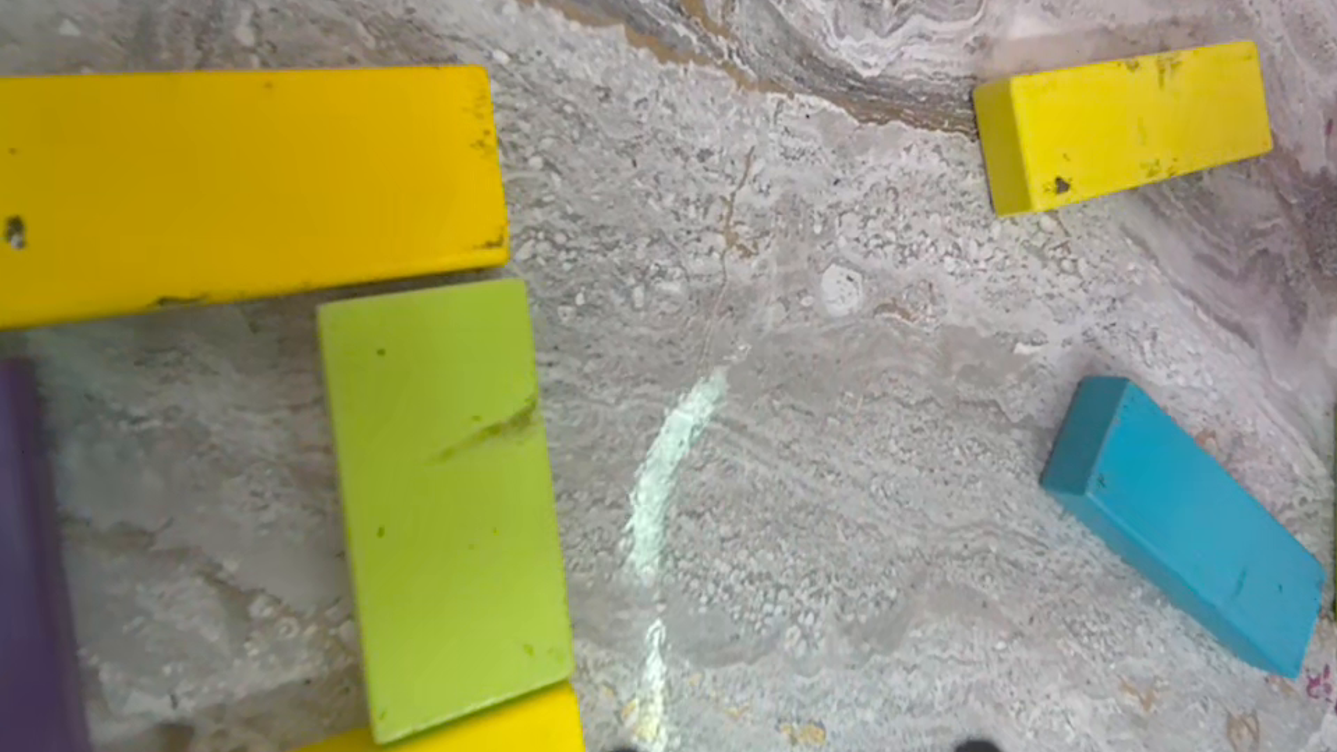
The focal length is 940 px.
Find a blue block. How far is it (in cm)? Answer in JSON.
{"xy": [1135, 476], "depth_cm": 21.6}
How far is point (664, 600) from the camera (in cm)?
17.3
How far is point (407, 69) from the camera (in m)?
0.143
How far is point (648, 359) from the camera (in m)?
0.174
